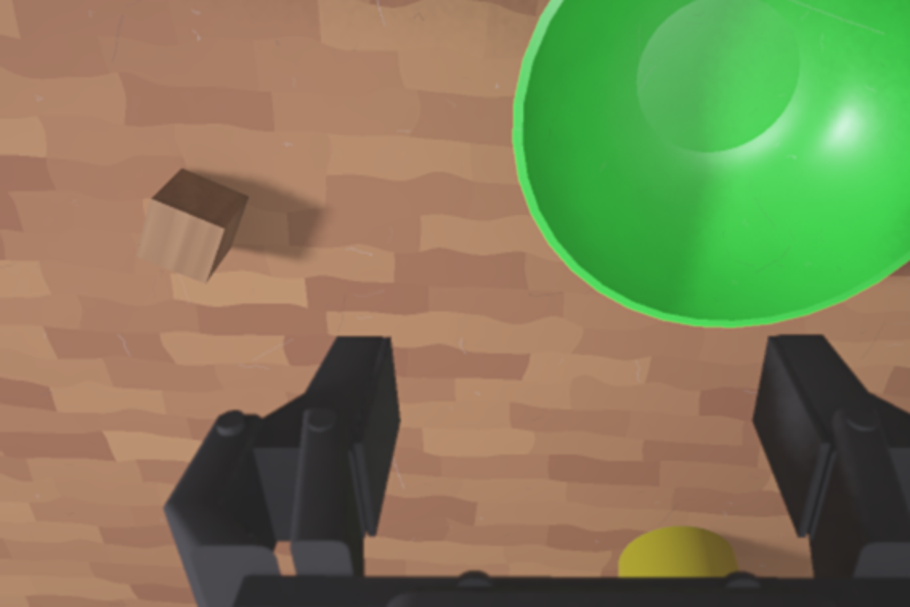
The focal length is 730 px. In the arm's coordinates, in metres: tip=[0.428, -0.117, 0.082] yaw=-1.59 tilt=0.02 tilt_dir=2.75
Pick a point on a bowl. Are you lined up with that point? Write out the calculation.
Bowl: pixel (764, 92)
Going straight down, the gripper lands at: (557, 134)
Gap right in the picture: about 0.081 m
Gap up in the picture: about 0.007 m
Picture right, in the arm's axes = (cos(yaw), sin(yaw)) = (cos(-1.59), sin(-1.59)) = (-0.019, -1.000)
Picture up, in the arm's axes = (-sin(yaw), cos(yaw)) = (1.000, -0.019)
Move = gap right * picture right + gap up * picture up = 0.081 * (-0.019, -1.000) + 0.007 * (1.000, -0.019) = (0.005, -0.081) m
Target = tip + move = (0.428, -0.117) + (0.005, -0.081) = (0.433, -0.198) m
Length of the move = sqrt(0.005^2 + (-0.081)^2) = 0.081 m
Lined up (within 0.02 m)? 0.081 >= 0.02, so no
